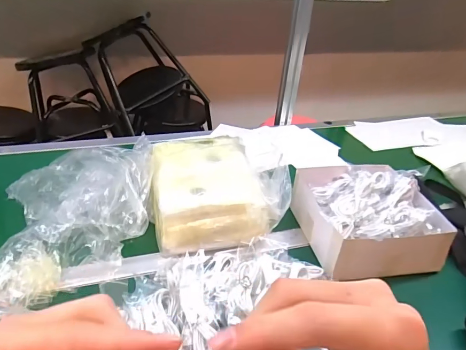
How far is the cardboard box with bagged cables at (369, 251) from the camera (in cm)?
65.2
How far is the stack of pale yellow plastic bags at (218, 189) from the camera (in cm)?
68.3
